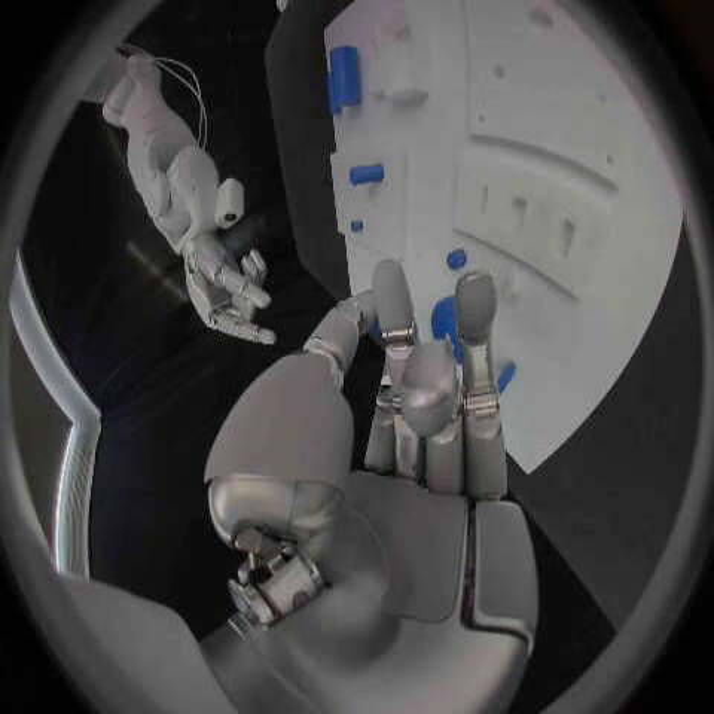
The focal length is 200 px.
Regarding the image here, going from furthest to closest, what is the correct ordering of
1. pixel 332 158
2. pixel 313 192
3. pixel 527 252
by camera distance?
1. pixel 313 192
2. pixel 332 158
3. pixel 527 252

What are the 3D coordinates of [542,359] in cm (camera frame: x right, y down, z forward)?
(15.1, 0.2, 12.8)

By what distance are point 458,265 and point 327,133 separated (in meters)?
0.25

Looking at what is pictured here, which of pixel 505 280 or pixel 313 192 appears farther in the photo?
pixel 313 192

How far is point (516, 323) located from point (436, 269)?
0.281ft

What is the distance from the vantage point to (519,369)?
0.15m

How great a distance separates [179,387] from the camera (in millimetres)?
838

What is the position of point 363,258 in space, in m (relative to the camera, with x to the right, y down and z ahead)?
(0.005, -0.107, 0.262)

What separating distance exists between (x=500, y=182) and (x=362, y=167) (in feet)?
0.41

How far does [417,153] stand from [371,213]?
84mm

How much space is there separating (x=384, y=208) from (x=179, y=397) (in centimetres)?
117.7

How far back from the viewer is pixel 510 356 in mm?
152

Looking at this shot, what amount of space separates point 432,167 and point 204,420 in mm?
1013

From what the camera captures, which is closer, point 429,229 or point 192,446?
point 429,229

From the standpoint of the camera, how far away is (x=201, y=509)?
0.49 metres

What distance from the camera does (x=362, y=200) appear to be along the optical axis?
217 mm

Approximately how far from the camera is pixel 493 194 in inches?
4.34

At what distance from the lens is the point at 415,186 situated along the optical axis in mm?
160

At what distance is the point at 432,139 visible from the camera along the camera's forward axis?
0.13 metres

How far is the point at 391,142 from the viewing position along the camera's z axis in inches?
6.08

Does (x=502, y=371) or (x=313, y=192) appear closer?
(x=502, y=371)

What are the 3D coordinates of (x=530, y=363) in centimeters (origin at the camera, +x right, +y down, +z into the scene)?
(14.7, 0.5, 13.9)

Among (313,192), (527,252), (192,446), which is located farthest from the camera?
(192,446)
